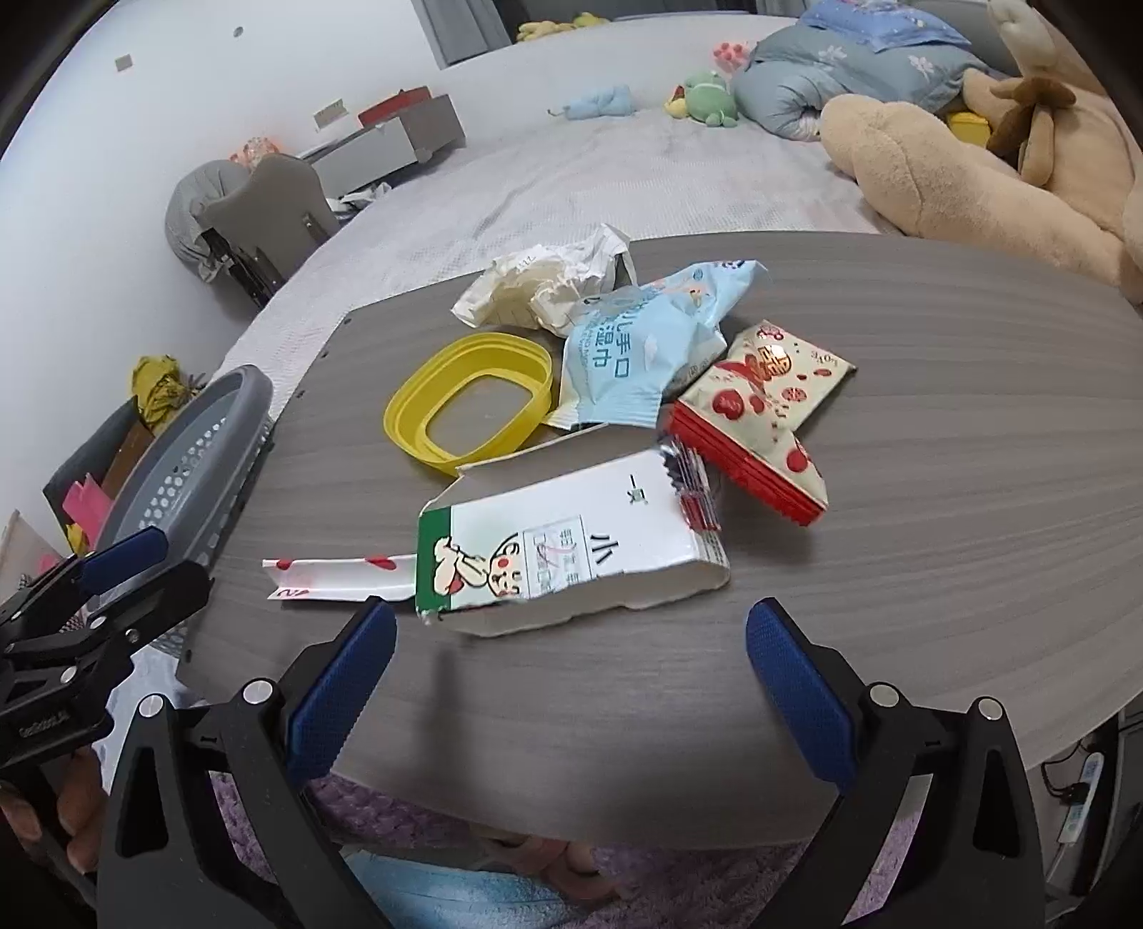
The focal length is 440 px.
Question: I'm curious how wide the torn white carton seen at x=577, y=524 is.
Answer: Roughly 2.1 inches.

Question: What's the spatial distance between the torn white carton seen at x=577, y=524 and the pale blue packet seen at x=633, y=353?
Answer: Roughly 2.3 inches.

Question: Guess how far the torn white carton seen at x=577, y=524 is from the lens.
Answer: Roughly 4.7 inches.

